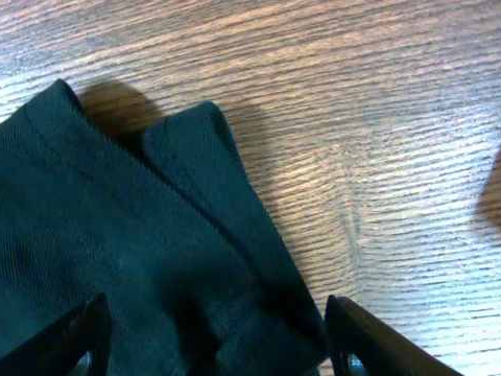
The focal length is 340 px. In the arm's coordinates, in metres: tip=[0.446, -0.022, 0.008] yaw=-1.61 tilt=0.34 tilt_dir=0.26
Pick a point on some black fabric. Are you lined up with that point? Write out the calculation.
Black fabric: at (51, 219)
Spot straight below the gripper: (228, 296)
Offset right in the image ≈ -0.058 m
Offset up in the image ≈ 0.023 m
Image right, in the arm's axes = (cos(yaw), sin(yaw)) = (cos(-1.61), sin(-1.61)) = (-0.039, -0.999)
Image up, in the arm's axes = (-sin(yaw), cos(yaw)) = (0.999, -0.039)
Move = offset right · image right + offset up · image up = -0.058 · (-0.039, -0.999) + 0.023 · (0.999, -0.039) = (0.025, 0.057) m
Target = tip + move = (0.446, -0.022) + (0.025, 0.057) = (0.471, 0.035) m
Length of the move = √(0.025² + 0.057²) = 0.062 m
Lined up (within 0.02 m)? 0.062 ≥ 0.02, so no
